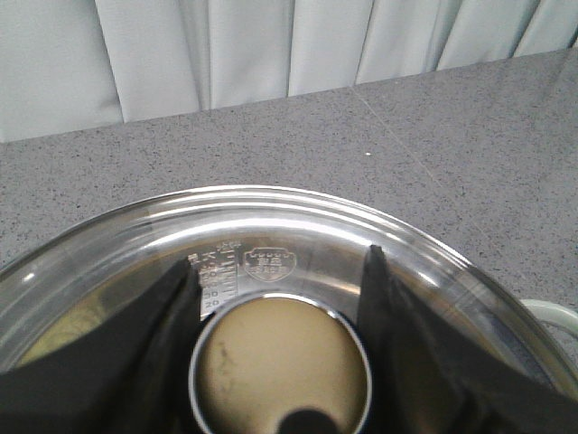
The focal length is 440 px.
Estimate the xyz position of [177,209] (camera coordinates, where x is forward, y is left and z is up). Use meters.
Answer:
(0.207, 0.052, -0.006)

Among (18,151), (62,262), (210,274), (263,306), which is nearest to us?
(263,306)

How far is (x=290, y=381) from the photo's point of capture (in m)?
0.095

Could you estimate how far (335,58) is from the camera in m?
0.524

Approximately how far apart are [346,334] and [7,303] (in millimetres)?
134

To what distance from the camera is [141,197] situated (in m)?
0.397

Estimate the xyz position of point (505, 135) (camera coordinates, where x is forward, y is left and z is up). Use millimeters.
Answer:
(508, -245, 70)

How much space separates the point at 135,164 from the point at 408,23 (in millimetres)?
356

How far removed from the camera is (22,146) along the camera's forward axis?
434 mm

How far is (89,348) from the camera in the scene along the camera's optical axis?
75 millimetres

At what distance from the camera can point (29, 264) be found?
0.177m

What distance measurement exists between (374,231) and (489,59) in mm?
536

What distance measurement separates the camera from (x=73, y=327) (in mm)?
184

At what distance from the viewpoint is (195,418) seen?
8.9cm

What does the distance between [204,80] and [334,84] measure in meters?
0.164

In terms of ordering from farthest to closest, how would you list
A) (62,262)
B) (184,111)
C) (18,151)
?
1. (184,111)
2. (18,151)
3. (62,262)

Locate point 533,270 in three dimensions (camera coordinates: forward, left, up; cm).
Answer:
(37.0, -20.2, -6.1)

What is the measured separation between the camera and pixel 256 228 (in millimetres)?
210

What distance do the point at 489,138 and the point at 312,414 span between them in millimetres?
479

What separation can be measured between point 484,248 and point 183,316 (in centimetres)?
34.3

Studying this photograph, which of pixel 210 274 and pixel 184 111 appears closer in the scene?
pixel 210 274

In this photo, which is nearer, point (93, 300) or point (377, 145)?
point (93, 300)

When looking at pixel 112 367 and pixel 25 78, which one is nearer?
pixel 112 367
